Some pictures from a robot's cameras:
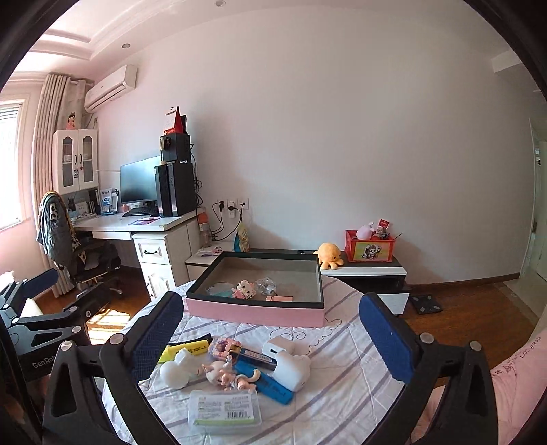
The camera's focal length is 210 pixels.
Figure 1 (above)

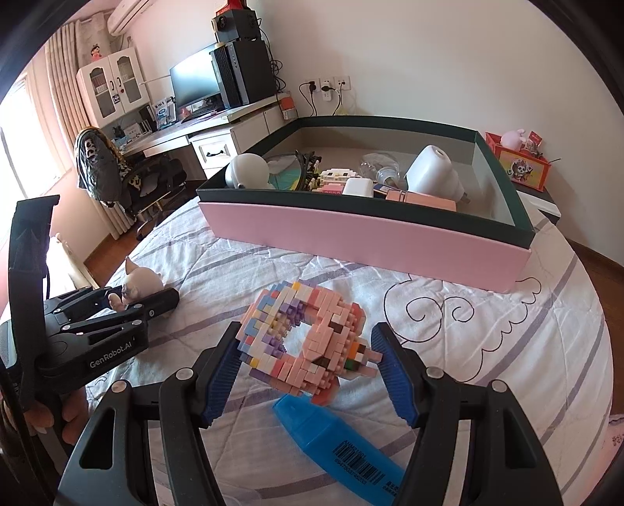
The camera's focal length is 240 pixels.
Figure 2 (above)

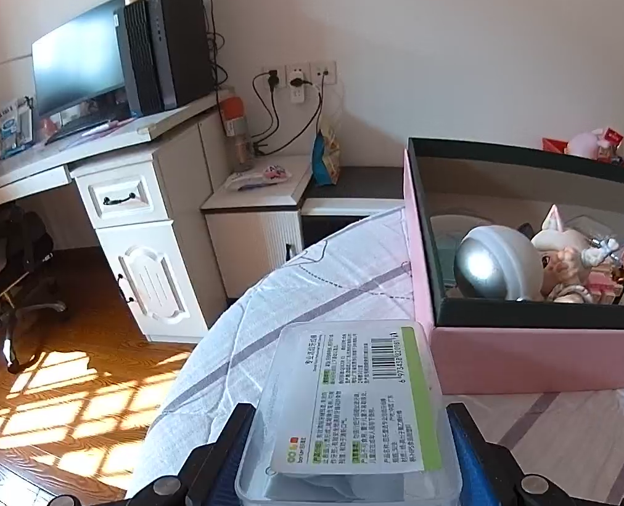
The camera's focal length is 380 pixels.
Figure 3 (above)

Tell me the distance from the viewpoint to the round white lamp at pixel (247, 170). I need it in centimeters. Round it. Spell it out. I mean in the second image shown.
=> twenty centimetres
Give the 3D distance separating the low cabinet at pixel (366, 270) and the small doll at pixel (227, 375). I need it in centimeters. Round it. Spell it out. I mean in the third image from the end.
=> one hundred seventeen centimetres
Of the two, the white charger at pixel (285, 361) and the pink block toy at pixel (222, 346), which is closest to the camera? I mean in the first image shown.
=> the white charger
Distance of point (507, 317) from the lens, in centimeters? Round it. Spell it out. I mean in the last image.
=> fourteen centimetres
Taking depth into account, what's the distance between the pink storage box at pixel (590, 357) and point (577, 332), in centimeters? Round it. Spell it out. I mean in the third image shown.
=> two centimetres
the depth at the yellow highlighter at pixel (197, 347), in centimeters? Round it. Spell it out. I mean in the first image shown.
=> thirty-one centimetres
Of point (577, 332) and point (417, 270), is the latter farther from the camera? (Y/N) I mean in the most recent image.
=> Y
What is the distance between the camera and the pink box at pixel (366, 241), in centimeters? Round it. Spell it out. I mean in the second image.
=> seventeen centimetres
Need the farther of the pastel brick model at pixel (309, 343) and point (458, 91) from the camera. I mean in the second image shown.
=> point (458, 91)
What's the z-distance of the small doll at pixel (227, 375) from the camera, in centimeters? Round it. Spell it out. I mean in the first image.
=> twenty-four centimetres
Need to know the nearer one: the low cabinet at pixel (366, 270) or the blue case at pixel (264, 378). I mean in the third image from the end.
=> the blue case
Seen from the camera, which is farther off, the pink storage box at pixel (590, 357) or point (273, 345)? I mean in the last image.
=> point (273, 345)
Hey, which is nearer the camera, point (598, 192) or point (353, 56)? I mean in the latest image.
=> point (598, 192)
